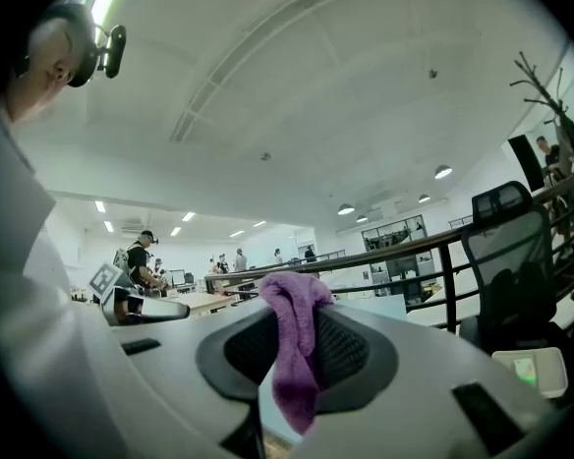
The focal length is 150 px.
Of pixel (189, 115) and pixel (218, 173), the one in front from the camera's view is pixel (189, 115).
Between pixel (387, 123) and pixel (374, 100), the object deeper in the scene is pixel (387, 123).
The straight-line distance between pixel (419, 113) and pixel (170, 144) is 524 cm.
